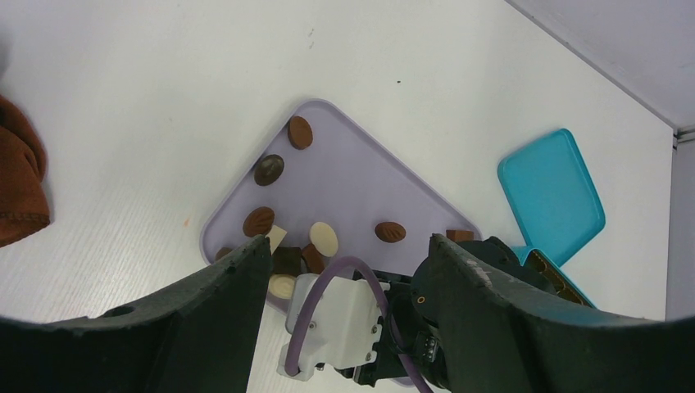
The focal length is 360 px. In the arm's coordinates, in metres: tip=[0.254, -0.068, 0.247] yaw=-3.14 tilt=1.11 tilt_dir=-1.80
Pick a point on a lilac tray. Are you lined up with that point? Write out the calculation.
Lilac tray: at (361, 176)
Where the gripper would land if lowered vertically: (253, 252)
Offset right in the picture ≈ 0.121 m
Offset up in the picture ≈ 0.091 m
Picture right, in the arm's axes = (cos(yaw), sin(yaw)) = (cos(-3.14), sin(-3.14)) = (-1.000, -0.002)
Picture up, in the arm's axes = (-sin(yaw), cos(yaw)) = (0.002, -1.000)
Move = offset right · picture right + offset up · picture up = 0.121 · (-1.000, -0.002) + 0.091 · (0.002, -1.000) = (-0.121, -0.091) m
New position = tip + move = (0.254, -0.068) + (-0.121, -0.091) = (0.133, -0.159) m
Distance to move = √((-0.121)² + (-0.091)²) = 0.151 m
Lined up (within 0.02 m)? 0.151 ≥ 0.02, so no
